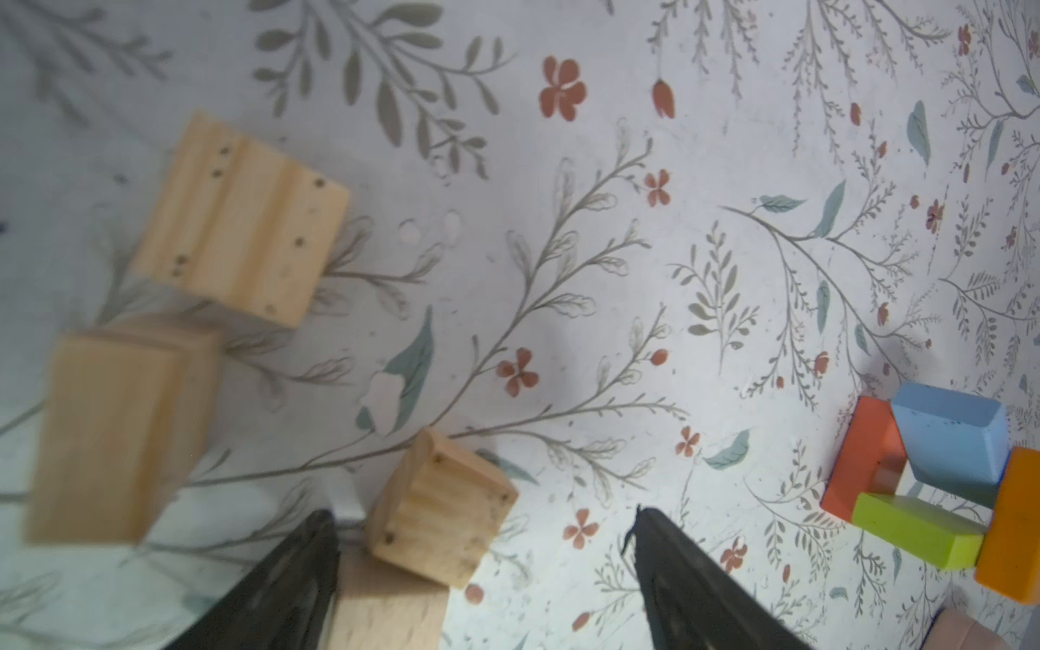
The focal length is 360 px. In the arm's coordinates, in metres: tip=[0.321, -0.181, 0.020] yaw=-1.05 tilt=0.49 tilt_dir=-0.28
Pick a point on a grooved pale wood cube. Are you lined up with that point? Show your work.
Grooved pale wood cube: pixel (247, 218)
Going straight down, the gripper lands at: (482, 524)
Error right in the image ≈ -0.047 m
Error up in the image ≈ 0.072 m
Image right, in the arm's axes = (cos(yaw), sin(yaw)) = (cos(-1.05), sin(-1.05)) = (0.498, -0.867)
Image up, in the arm's axes = (-sin(yaw), cos(yaw)) = (0.867, 0.498)
Move = error right * image right + error up * image up = -0.047 * (0.498, -0.867) + 0.072 * (0.867, 0.498) = (0.039, 0.077) m
New position = tip + move = (0.321, -0.181) + (0.039, 0.077) = (0.360, -0.104) m
Distance to move = sqrt(0.039^2 + 0.077^2) = 0.086 m
Lined up (within 0.02 m)? 0.086 >= 0.02, so no
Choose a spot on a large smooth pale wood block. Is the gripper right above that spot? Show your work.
Large smooth pale wood block: pixel (391, 605)
Going straight down, the gripper lands at: (482, 524)
Error right in the image ≈ -0.024 m
Error up in the image ≈ -0.013 m
Image right, in the arm's axes = (cos(yaw), sin(yaw)) = (cos(-1.05), sin(-1.05)) = (0.498, -0.867)
Image up, in the arm's axes = (-sin(yaw), cos(yaw)) = (0.867, 0.498)
Move = error right * image right + error up * image up = -0.024 * (0.498, -0.867) + (-0.013) * (0.867, 0.498) = (-0.023, 0.014) m
New position = tip + move = (0.321, -0.181) + (-0.023, 0.014) = (0.298, -0.167) m
Distance to move = sqrt((-0.023)^2 + 0.014^2) = 0.027 m
Lined up (within 0.02 m)? 0.027 >= 0.02, so no
